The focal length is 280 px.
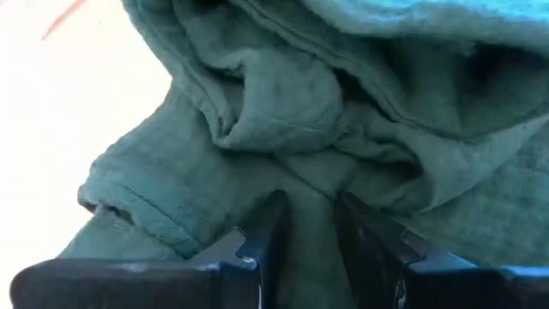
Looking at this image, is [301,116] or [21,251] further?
[21,251]

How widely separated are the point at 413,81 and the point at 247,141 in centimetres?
6.1

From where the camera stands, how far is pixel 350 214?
8.7 cm

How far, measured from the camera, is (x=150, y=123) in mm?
103

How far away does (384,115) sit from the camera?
0.100m

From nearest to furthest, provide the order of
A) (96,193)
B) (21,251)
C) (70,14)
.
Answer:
(96,193) < (21,251) < (70,14)

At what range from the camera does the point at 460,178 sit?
92mm

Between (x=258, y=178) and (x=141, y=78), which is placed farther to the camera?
(x=141, y=78)

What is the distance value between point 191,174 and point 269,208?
1.28 inches

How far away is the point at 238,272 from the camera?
43 millimetres

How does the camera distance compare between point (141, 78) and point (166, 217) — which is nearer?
point (166, 217)

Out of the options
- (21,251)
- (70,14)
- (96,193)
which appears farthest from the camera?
(70,14)

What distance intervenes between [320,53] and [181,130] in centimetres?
5.7

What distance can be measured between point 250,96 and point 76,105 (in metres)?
0.114

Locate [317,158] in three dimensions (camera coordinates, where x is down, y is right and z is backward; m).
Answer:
(0.000, 0.016, -0.108)

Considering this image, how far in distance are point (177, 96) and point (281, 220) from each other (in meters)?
0.063

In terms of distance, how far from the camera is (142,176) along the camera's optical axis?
94 millimetres

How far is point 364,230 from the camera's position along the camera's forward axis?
0.076 meters

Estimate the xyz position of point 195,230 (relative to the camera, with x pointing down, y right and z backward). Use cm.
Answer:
(2.5, -2.8, -9.5)

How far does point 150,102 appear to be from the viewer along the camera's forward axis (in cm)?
14.6

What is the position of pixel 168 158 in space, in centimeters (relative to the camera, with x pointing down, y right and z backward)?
(0.0, -3.9, -10.0)

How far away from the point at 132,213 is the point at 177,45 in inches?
2.45

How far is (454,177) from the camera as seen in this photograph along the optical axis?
0.299ft
